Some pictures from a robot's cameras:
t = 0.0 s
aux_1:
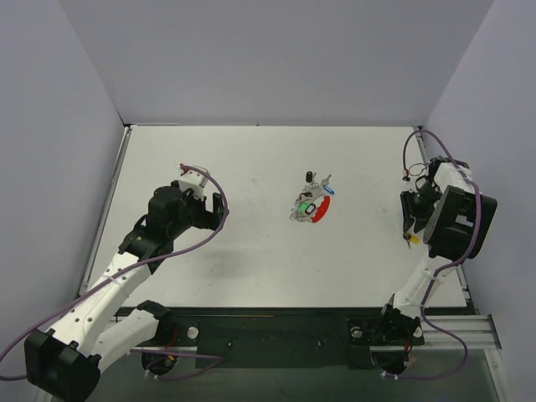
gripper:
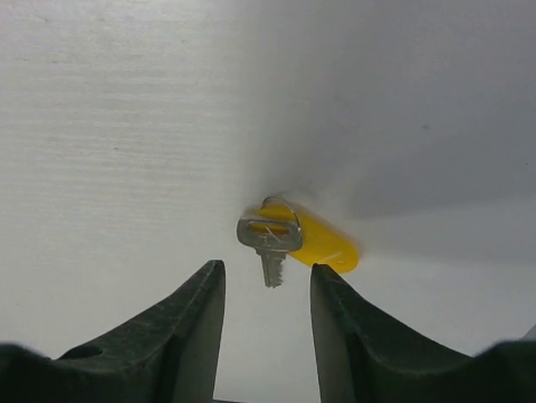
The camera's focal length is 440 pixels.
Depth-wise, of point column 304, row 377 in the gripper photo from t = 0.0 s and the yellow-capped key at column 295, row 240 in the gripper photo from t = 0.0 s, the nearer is the yellow-capped key at column 295, row 240 in the gripper photo from t = 0.0 s.
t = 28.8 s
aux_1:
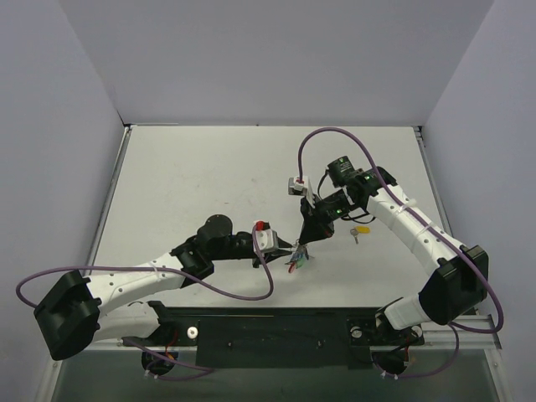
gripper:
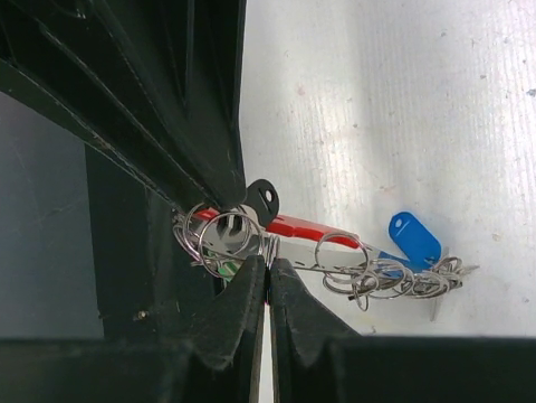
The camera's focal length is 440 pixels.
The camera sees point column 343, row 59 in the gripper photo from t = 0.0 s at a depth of 11.5cm.
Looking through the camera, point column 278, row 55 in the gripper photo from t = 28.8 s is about 34.9cm away.
